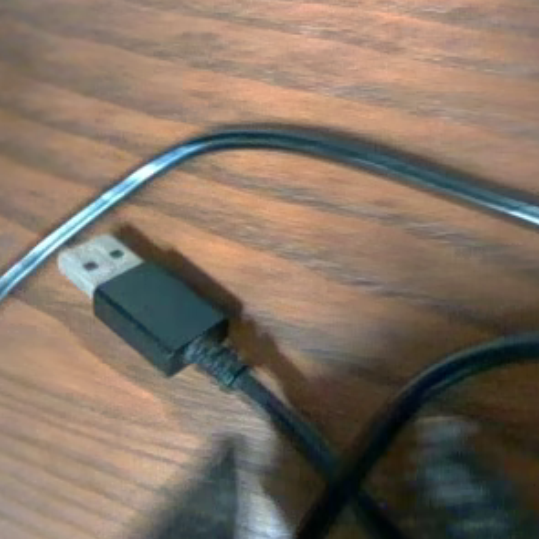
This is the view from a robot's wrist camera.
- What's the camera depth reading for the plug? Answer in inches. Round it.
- The distance between the camera and the plug comes out to 4in.
